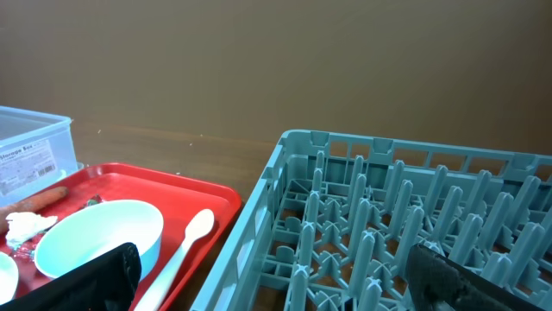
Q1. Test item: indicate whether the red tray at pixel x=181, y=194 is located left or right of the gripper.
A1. Pretty sure it's left.

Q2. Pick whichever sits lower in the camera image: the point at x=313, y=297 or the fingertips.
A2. The point at x=313, y=297 is lower in the camera image.

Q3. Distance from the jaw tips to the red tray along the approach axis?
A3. 30.3 cm or so.

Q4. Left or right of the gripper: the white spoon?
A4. The answer is left.

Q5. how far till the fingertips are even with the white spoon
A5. Around 21.7 cm to go.

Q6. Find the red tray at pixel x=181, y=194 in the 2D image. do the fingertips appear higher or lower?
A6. In the 2D image, the fingertips appear lower than the red tray at pixel x=181, y=194.

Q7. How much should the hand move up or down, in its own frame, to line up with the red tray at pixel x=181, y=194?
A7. Shift 17.0 cm down.

